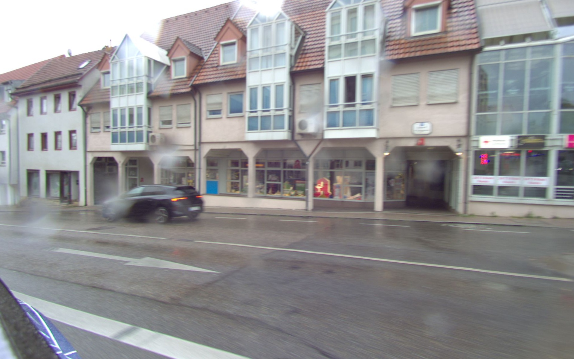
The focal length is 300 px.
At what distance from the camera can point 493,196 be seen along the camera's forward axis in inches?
449

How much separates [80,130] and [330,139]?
60.1 feet

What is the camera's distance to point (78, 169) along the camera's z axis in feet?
70.6

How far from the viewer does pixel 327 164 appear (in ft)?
77.8

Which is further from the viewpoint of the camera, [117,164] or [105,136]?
[117,164]

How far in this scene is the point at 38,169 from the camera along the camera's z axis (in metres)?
23.7

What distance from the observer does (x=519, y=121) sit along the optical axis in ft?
36.1

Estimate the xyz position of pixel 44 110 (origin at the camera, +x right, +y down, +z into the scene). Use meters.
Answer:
(-18.83, -5.23, 23.53)

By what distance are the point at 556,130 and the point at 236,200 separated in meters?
13.7

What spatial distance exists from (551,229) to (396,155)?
23.0 feet

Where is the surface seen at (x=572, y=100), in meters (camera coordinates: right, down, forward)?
(10.30, -2.69, 10.59)

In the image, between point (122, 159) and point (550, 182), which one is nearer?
point (550, 182)

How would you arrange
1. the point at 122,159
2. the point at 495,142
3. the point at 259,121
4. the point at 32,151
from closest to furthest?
1. the point at 495,142
2. the point at 259,121
3. the point at 122,159
4. the point at 32,151

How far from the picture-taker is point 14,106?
2564cm

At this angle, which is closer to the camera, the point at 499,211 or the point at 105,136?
the point at 499,211

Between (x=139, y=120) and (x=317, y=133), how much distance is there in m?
11.1

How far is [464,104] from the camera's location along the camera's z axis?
11.5 m

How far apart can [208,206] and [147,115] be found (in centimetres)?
1017

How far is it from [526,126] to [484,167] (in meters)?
1.96

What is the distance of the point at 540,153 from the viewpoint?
10.9 meters

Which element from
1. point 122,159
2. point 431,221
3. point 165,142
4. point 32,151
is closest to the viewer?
point 431,221

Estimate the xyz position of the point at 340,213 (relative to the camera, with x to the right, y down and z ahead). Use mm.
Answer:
(2506, 1495, 13003)

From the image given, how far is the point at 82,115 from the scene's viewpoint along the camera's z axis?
69.6 feet
